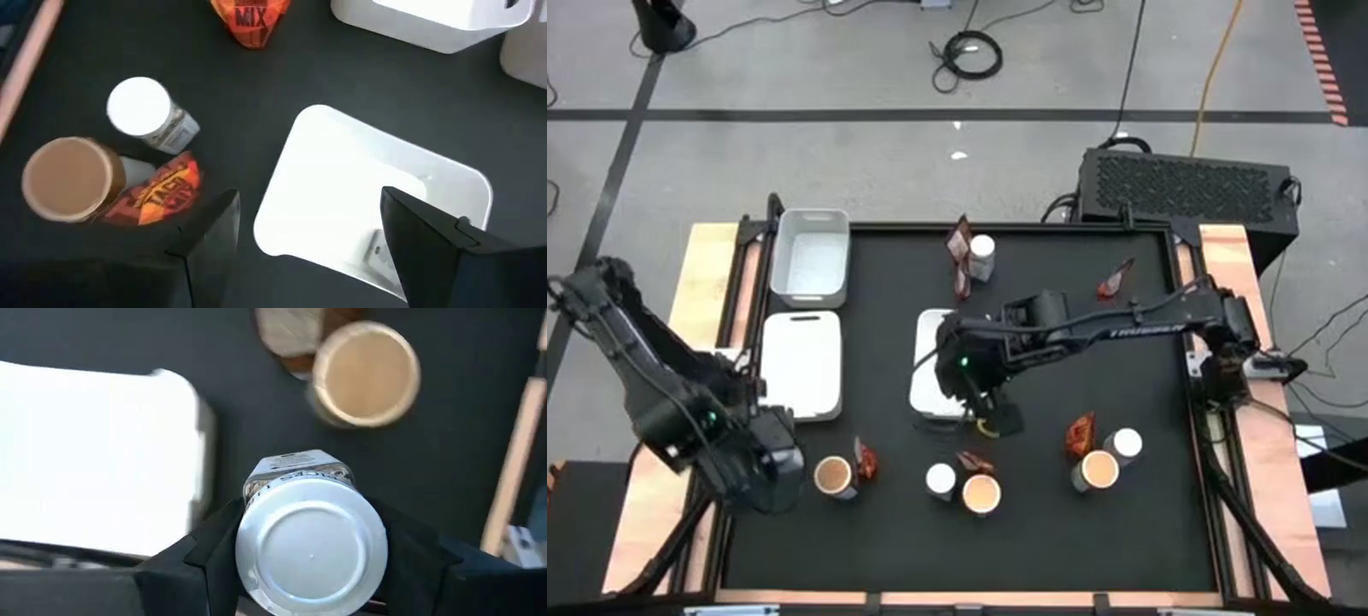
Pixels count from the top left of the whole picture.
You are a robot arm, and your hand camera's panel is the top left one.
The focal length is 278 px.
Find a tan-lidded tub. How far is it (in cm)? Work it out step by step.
Pixel: (66, 178)
Opposite edges: (56, 138), (106, 206)
Size in pixels = √((106 - 56)² + (206 - 138)²) = 84 px
Actual size ≈ 5.9 cm
Depth = focal length · actual size / size in pixels = 278 · 5.9 / 84 = 19.5 cm
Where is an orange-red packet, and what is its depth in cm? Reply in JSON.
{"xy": [158, 196], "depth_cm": 22.8}
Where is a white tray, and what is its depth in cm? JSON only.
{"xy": [343, 188], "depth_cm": 31.6}
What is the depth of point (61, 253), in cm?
28.5
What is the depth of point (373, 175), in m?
0.320
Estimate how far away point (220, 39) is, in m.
0.325
